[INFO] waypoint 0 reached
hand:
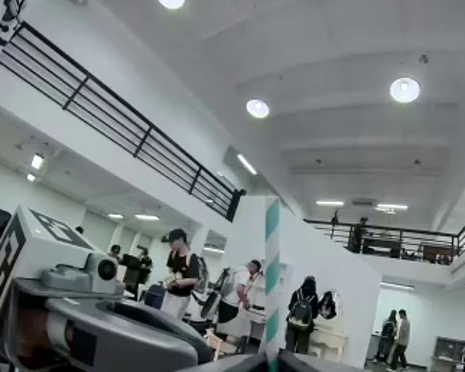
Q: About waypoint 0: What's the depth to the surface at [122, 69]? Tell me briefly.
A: Maybe 4.22 meters.
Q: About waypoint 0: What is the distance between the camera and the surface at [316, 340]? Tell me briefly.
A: About 3.06 meters.
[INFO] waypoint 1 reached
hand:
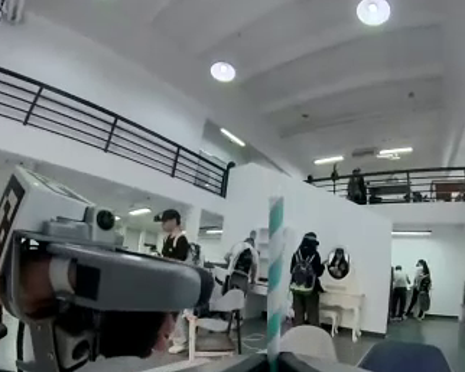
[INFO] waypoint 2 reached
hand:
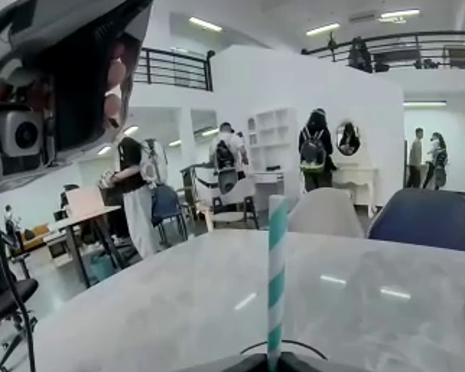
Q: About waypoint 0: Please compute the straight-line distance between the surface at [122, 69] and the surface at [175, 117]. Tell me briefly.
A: It's about 1.51 meters.
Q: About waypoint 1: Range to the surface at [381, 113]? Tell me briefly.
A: Looks like 5.63 meters.
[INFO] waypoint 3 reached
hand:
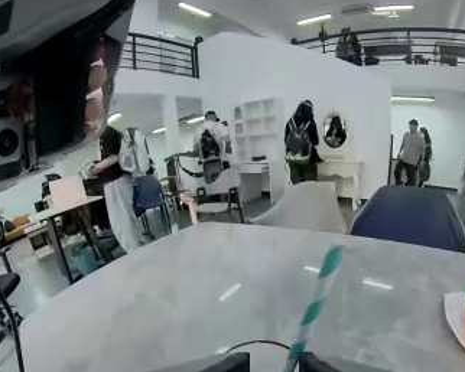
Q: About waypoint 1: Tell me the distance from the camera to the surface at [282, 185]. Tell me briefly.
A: Looks like 4.69 meters.
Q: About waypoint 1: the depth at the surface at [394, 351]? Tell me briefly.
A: 0.51 meters from the camera.
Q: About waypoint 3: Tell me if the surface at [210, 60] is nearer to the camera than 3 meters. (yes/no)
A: No.
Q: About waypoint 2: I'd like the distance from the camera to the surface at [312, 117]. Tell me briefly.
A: Depth: 2.90 meters.
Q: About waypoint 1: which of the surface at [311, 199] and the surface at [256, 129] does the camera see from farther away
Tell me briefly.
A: I think the surface at [256, 129].
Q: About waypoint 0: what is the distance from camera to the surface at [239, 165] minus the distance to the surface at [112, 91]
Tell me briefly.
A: Looks like 3.52 meters.
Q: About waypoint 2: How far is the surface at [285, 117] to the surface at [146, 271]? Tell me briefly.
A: Somewhere around 3.97 meters.
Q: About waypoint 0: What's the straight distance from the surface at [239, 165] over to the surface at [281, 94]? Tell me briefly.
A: My estimate is 2.68 meters.
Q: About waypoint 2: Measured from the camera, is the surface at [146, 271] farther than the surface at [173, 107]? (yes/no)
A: No.
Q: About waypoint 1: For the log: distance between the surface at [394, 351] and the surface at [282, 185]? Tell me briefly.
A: I'd say 4.25 meters.
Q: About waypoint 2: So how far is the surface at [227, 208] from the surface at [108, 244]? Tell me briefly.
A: It comes to 1.39 meters.
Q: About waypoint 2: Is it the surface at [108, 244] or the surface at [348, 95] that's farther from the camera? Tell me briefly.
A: That's the surface at [348, 95].
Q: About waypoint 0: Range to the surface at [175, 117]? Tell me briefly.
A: Estimated at 5.10 meters.
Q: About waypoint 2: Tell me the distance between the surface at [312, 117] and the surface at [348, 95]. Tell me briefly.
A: Somewhere around 1.14 meters.
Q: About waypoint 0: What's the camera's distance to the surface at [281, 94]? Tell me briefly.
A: Approximately 5.68 meters.
